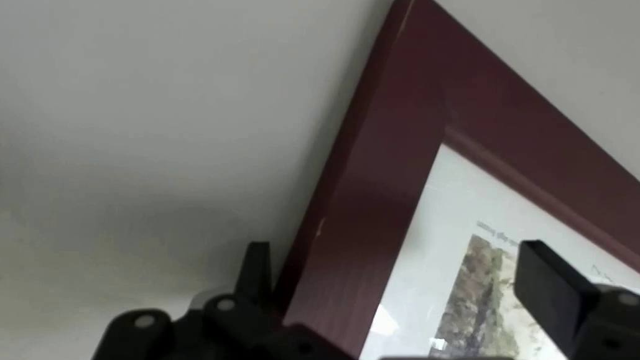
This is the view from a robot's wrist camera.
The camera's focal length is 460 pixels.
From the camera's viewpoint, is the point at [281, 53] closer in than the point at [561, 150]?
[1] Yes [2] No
[1] Yes
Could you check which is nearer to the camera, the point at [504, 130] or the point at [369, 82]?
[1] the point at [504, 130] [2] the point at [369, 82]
[2] the point at [369, 82]
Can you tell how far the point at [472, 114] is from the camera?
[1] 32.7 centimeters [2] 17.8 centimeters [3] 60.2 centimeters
[2] 17.8 centimeters
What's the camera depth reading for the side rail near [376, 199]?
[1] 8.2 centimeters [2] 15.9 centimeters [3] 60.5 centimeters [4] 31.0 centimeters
[2] 15.9 centimeters
